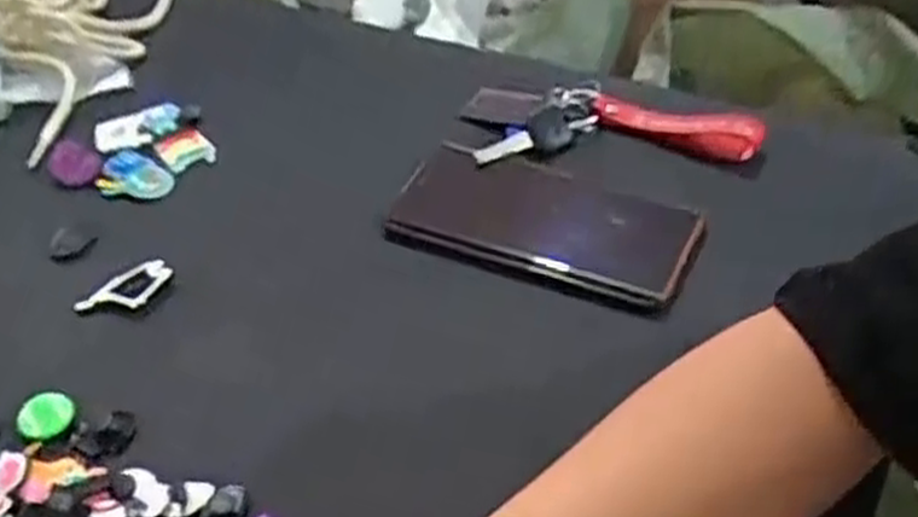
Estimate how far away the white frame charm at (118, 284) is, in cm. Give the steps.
Edges: (80, 313), (171, 267)
Actual size across the view ≈ 5.2 cm
Apparent size = √((171 - 80)² + (313 - 267)²) = 102 px
Focal length ≈ 960 px
Distance = focal length × actual size / apparent size = 960 × 5.2 / 102 = 48.9 cm
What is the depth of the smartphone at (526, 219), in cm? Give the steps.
Edges: (406, 182), (687, 266)
Actual size across the view ≈ 15.6 cm
Apparent size = √((687 - 406)² + (266 - 182)²) = 293 px
Distance = focal length × actual size / apparent size = 960 × 15.6 / 293 = 51.1 cm
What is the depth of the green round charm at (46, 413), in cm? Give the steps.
Edges: (16, 416), (75, 416)
Actual size across the view ≈ 2.7 cm
Apparent size = 75 - 16 = 59 px
Distance = focal length × actual size / apparent size = 960 × 2.7 / 59 = 43.9 cm
